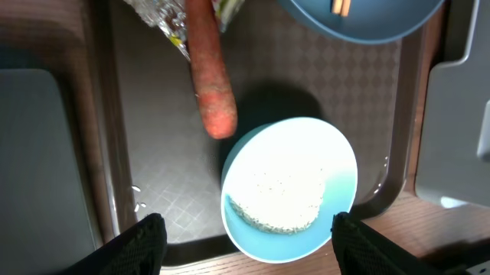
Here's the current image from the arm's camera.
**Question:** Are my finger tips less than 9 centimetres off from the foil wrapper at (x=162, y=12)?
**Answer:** No

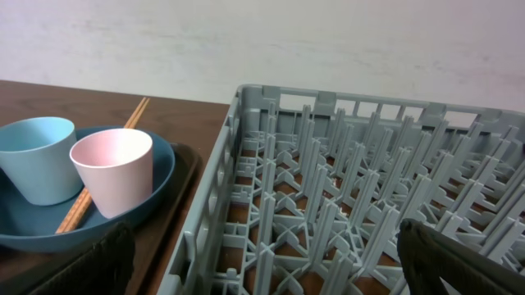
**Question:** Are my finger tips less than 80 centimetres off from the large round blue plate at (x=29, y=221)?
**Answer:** Yes

